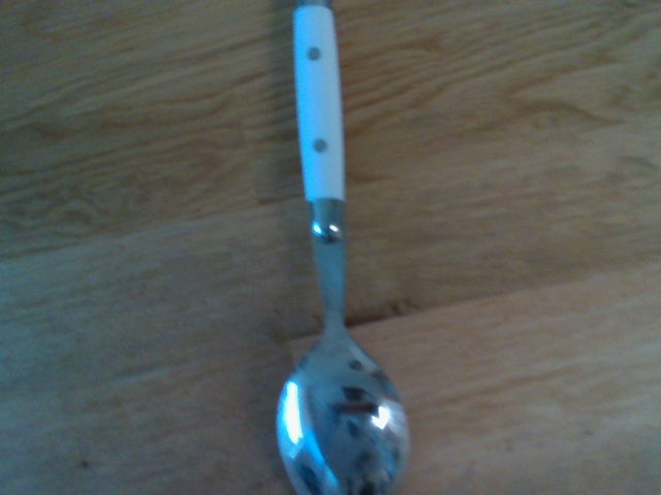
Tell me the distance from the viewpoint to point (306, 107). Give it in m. Around 0.23 m
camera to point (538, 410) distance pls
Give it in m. Around 0.22 m
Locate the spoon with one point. (321, 134)
